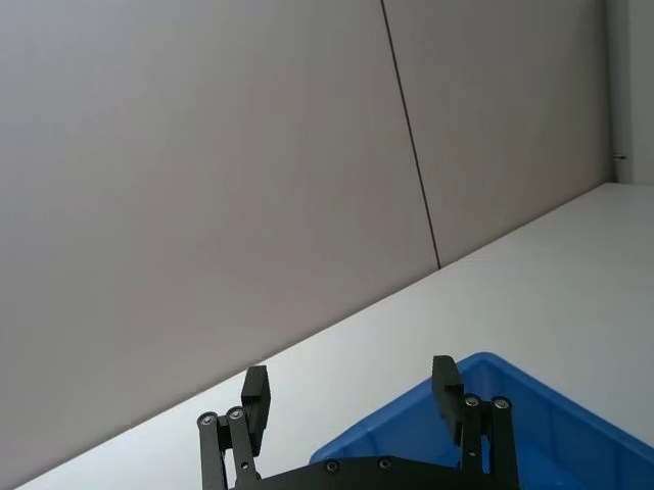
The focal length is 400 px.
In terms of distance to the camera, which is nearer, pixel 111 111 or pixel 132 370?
pixel 111 111

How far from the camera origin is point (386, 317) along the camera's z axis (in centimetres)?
55.0

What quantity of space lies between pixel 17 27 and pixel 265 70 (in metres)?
0.238

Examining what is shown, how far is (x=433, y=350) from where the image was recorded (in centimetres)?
46.3

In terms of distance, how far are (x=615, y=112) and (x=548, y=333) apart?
1.745ft

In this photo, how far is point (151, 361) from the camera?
18.48 inches

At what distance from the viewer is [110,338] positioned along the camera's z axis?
1.459 feet

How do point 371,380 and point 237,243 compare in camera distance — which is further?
point 237,243

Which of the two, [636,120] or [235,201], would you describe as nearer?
[235,201]

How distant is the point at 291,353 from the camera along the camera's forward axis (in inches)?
20.71

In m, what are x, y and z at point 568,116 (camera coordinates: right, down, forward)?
(0.426, -0.217, 0.708)

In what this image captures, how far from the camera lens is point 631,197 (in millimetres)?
708

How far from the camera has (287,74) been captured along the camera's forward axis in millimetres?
489

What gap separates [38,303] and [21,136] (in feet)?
0.549

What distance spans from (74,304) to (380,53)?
1.572 feet

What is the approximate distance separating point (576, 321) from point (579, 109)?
45.7 centimetres

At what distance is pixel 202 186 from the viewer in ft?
1.531

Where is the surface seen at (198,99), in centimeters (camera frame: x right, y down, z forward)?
(-14.6, -15.6, 45.0)

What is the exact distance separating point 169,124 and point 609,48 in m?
0.753

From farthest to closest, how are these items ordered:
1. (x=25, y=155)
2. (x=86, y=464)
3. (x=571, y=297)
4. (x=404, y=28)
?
(x=404, y=28) > (x=571, y=297) > (x=86, y=464) > (x=25, y=155)

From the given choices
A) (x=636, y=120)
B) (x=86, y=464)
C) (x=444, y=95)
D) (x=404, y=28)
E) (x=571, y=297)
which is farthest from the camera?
(x=636, y=120)

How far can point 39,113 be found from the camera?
15.33 inches

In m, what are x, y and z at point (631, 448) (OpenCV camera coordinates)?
(0.173, 0.120, 0.229)
